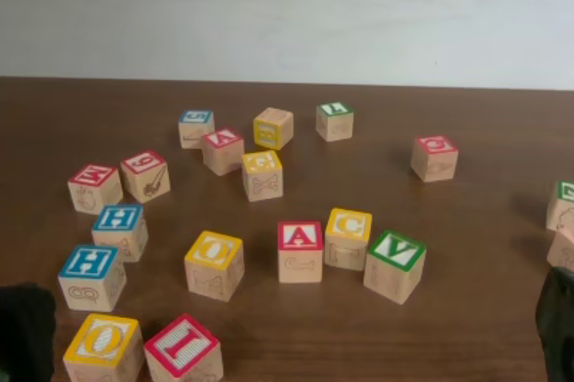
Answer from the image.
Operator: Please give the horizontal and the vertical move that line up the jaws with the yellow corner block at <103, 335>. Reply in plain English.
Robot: Aligning the claw with the yellow corner block at <103, 335> in the end effector's frame takes 9.7 cm left and 13.5 cm down.
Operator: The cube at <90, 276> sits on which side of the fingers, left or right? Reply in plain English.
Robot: Relative to my fingers, the cube at <90, 276> is on my left.
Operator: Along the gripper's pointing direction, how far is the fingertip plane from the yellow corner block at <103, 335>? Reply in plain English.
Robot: Counting only the direction the gripper points, the yellow corner block at <103, 335> is ahead of the jaw tips by 11.0 cm.
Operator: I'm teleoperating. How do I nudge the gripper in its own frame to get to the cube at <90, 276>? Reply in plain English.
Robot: In the gripper's own frame, the offset from the fingertips to the cube at <90, 276> is 11.8 cm left, 13.0 cm down and 15.0 cm forward.
